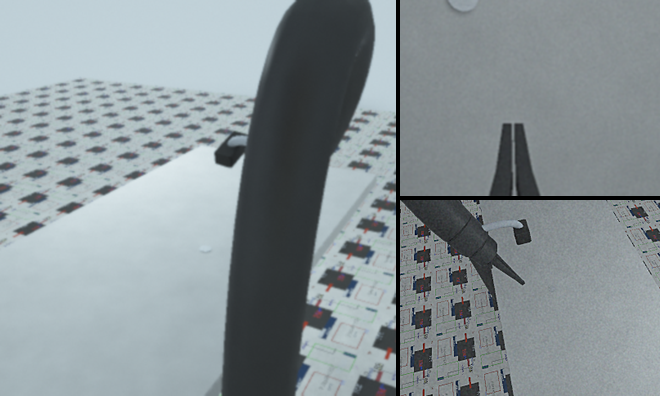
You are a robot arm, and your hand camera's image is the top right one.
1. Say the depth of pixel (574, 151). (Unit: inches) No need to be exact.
10 in
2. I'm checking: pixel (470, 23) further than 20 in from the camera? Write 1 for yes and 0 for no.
0
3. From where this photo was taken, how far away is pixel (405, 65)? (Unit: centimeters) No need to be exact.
19 cm
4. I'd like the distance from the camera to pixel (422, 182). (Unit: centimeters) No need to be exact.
20 cm
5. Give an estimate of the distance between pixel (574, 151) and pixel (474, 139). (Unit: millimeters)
86 mm
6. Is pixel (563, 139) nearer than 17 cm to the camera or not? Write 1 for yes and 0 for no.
0
